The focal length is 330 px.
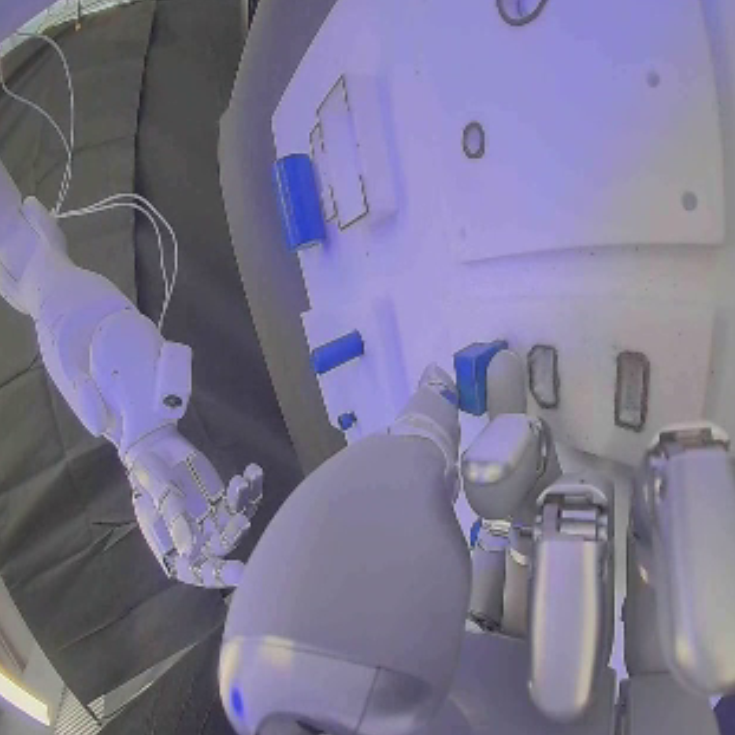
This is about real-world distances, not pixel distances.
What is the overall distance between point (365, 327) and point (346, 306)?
0.028m

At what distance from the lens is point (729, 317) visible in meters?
0.055

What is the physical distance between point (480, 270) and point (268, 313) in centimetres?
46.9

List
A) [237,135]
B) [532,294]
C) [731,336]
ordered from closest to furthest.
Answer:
[731,336] → [532,294] → [237,135]

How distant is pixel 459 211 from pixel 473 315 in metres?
0.040

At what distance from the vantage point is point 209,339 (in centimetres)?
107.3

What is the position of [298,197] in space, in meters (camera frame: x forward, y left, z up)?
(0.249, 0.057, 0.107)

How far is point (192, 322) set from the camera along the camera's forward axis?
40.64 inches

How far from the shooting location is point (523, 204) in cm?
10.7

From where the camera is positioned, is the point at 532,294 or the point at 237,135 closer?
the point at 532,294

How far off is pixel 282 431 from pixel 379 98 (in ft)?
3.862

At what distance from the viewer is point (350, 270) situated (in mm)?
251

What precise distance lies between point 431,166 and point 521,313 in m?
0.075

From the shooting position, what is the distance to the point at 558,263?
10.7cm

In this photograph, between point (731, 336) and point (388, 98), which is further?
point (388, 98)

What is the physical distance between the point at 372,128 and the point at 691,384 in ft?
0.584

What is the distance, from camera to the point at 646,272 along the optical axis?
0.254ft

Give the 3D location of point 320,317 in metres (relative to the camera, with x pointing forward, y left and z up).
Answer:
(0.305, 0.044, 0.037)

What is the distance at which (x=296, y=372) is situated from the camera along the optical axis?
1.650 feet

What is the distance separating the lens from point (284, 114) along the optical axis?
28.9 cm

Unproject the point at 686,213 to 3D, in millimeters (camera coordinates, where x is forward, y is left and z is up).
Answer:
(58, -84, 41)

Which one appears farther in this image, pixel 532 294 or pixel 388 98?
pixel 388 98

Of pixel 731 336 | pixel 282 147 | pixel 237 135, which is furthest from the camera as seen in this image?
pixel 237 135
